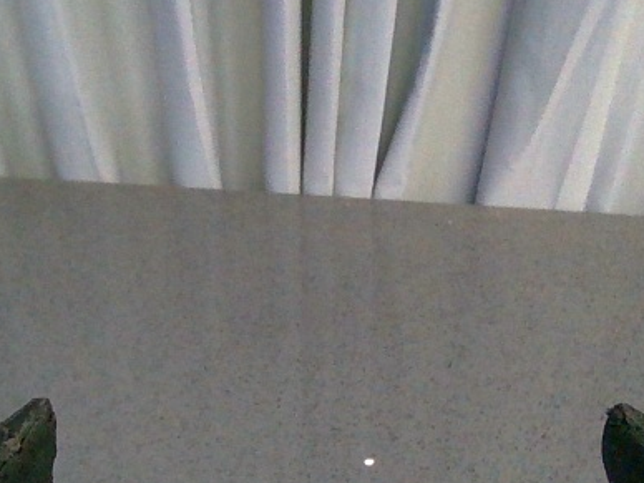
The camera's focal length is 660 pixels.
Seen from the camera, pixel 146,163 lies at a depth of 0.713 m.
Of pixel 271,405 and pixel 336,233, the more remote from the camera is pixel 336,233.
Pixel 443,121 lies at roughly 0.624 m from the camera.
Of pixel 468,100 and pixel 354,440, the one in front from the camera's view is pixel 354,440.
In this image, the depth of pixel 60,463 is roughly 0.360 m.
